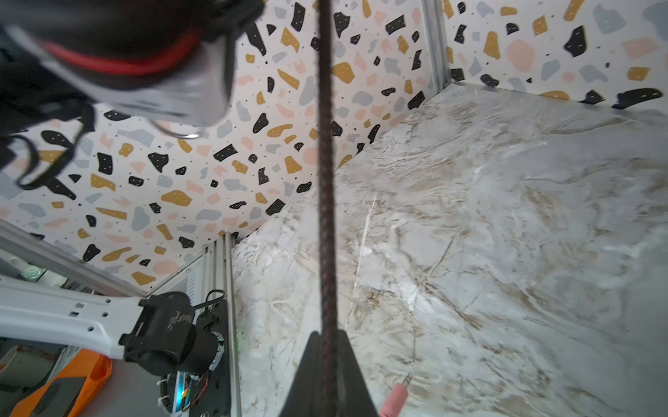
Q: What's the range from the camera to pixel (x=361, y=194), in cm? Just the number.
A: 51.6
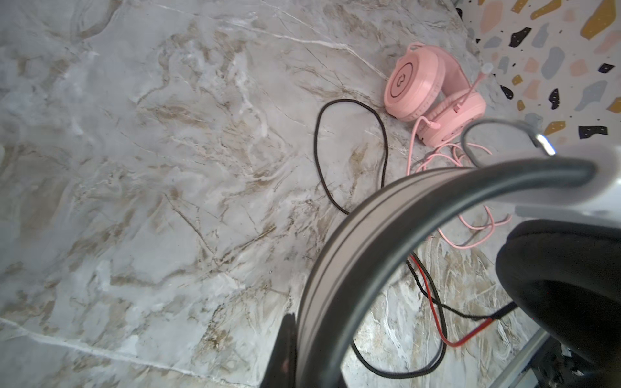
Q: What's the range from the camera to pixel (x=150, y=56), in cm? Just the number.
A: 30.2
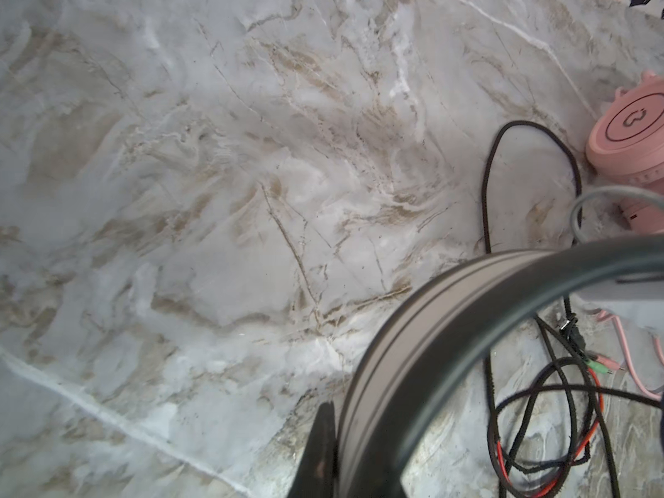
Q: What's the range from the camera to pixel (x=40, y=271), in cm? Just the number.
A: 16.6
